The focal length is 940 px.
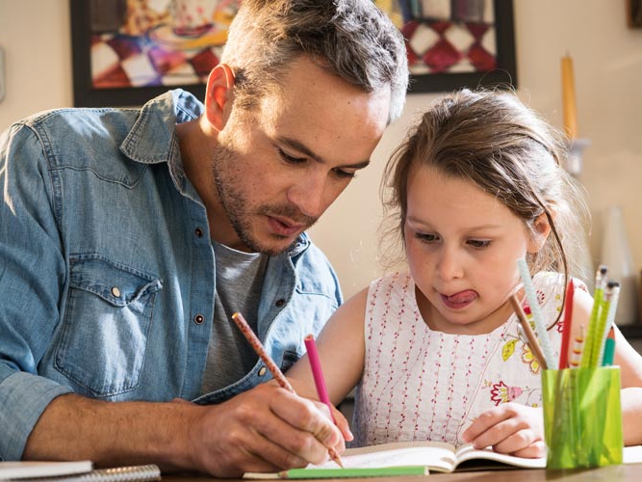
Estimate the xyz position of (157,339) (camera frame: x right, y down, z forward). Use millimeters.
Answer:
(-249, 150, 1416)

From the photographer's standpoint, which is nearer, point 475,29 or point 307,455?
point 307,455

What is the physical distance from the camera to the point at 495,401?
1377mm

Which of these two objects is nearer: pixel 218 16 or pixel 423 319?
pixel 423 319

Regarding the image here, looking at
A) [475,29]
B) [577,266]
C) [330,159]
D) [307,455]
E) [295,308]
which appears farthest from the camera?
[475,29]

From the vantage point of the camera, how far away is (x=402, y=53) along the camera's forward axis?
1.48 meters

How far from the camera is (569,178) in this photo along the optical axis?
157 centimetres

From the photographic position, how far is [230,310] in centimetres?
156

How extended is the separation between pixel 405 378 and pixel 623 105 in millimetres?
1801

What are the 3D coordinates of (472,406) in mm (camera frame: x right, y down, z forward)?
(223, 243, 1384)

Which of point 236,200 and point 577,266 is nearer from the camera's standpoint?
point 236,200

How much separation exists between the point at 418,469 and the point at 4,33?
2.59m

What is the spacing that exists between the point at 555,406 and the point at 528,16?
2.24m

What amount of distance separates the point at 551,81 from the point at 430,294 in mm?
1733

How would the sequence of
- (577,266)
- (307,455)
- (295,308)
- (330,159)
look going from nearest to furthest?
(307,455), (330,159), (295,308), (577,266)

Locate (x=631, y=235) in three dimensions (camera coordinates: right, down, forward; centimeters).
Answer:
(95, -2, 289)

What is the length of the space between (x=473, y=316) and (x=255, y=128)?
1.43 feet

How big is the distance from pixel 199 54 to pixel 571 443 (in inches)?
90.7

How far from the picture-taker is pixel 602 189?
290 cm

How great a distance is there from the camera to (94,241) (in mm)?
1353

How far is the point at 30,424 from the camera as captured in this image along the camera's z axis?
3.50 ft

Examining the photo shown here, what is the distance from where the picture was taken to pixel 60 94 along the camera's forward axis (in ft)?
9.92

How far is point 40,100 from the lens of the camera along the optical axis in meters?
3.02
